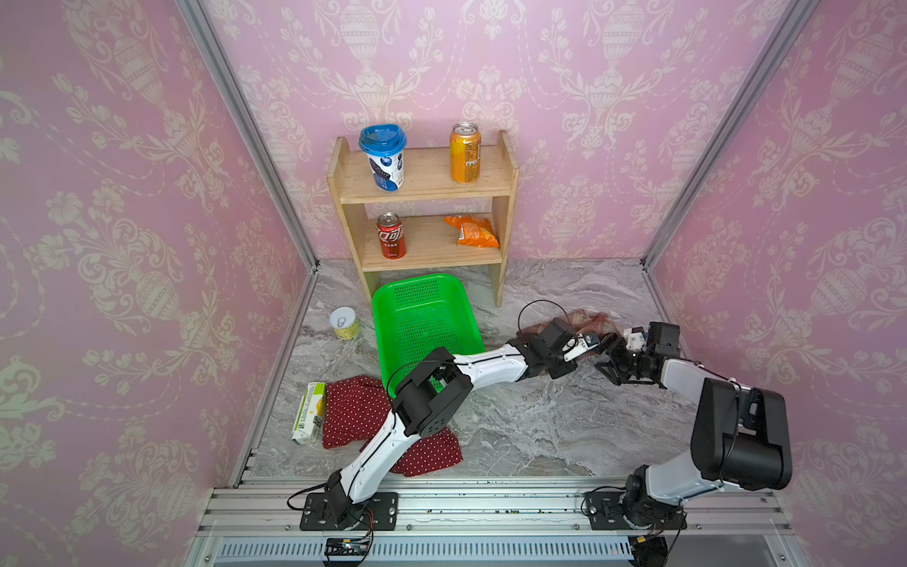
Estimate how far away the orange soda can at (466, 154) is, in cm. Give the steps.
Edge pixels: (466, 122), (466, 185)
Physical size ≈ 12.5 cm
Size in the image = 185 - 122 = 63 px
Focal length ≈ 350 px
Distance = focal length × physical size / size in the image = 350 × 12.5 / 63 = 69.4 cm
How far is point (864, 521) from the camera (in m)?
0.604
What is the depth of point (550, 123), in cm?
88.7
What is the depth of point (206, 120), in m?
0.759
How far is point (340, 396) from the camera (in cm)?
89.2
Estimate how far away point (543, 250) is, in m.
1.241
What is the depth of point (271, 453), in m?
0.838
